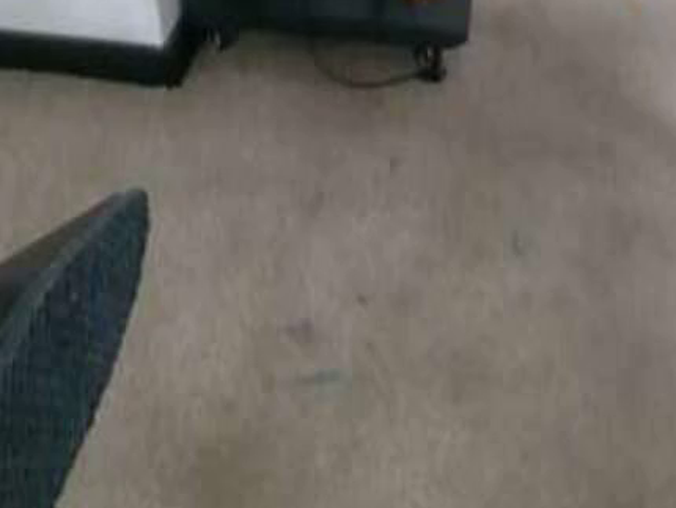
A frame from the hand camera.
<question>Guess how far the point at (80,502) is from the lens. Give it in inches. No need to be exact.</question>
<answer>approx. 28 in</answer>
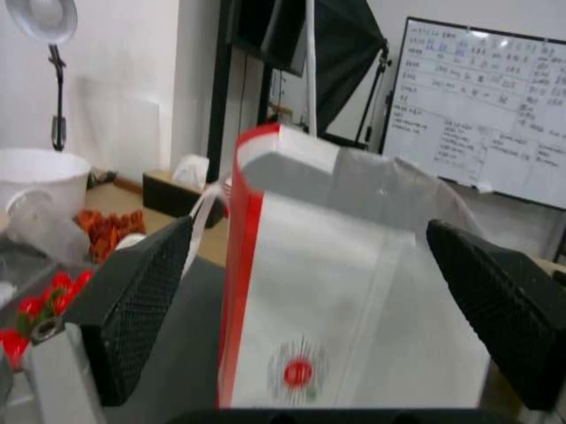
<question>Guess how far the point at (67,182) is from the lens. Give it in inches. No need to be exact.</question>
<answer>approx. 25 in</answer>
